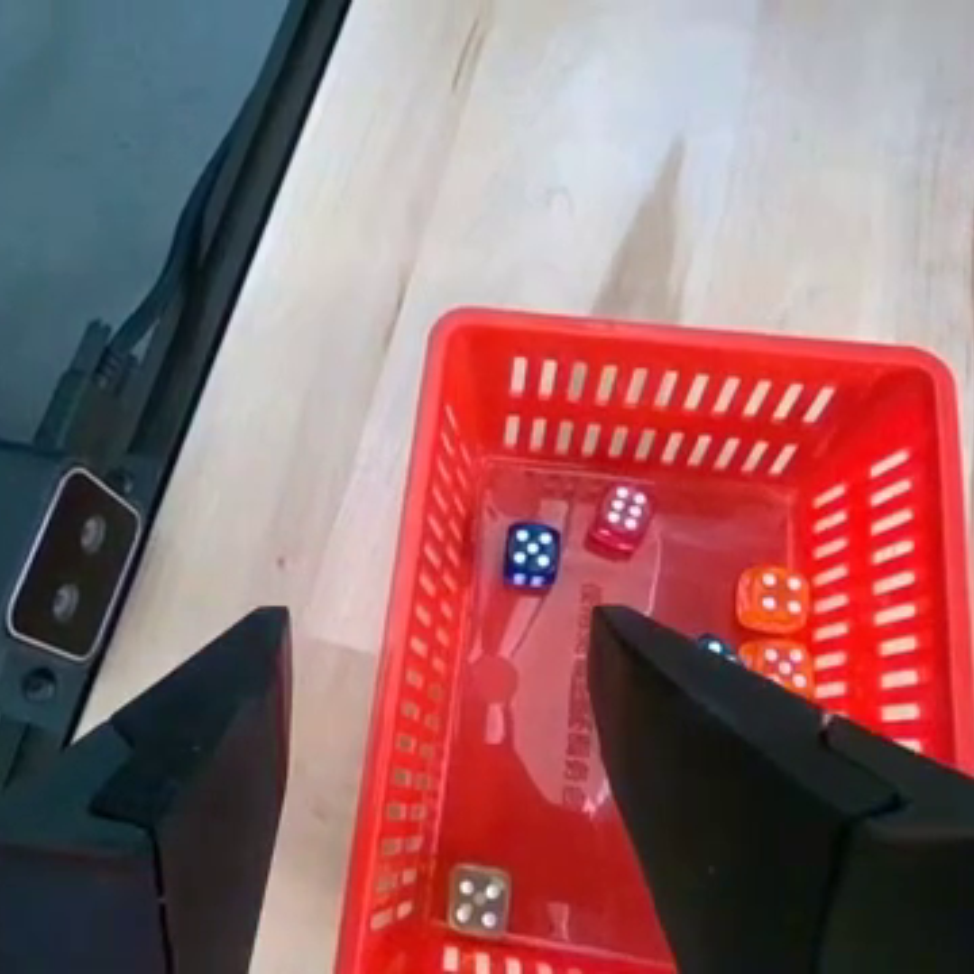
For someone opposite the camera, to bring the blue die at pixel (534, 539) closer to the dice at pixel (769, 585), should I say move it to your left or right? left
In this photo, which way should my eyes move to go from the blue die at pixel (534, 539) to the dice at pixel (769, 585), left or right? right
